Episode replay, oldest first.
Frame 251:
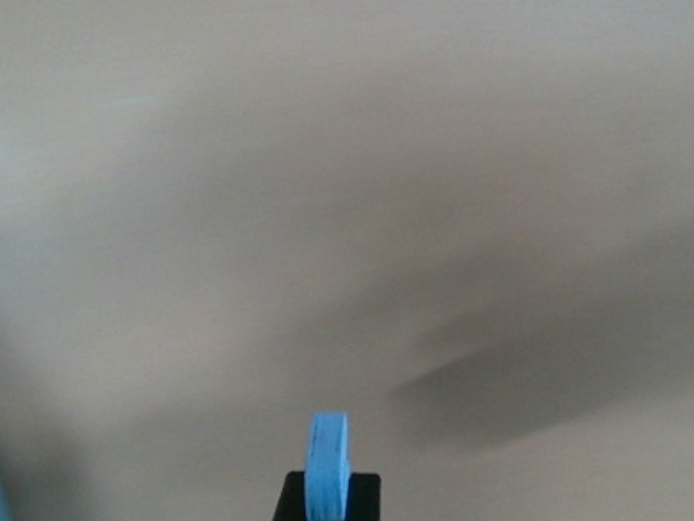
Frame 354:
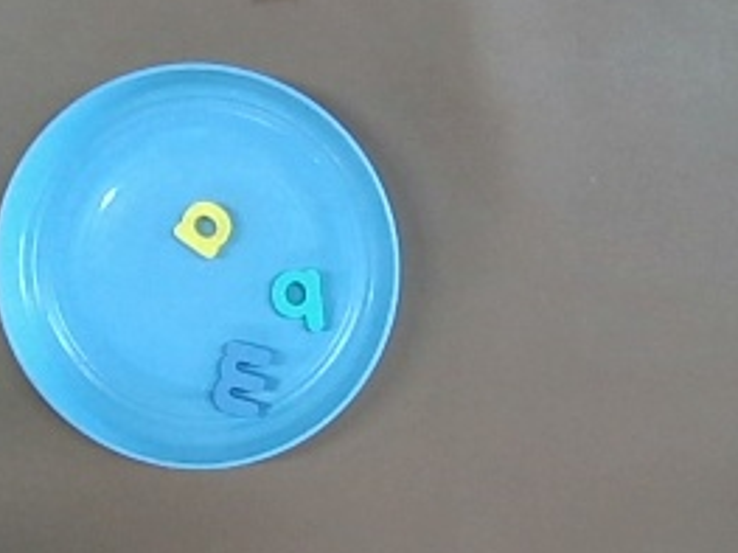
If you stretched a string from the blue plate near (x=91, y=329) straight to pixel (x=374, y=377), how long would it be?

14.6 cm.

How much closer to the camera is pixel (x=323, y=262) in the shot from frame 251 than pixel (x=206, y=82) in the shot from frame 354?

36.1 cm.

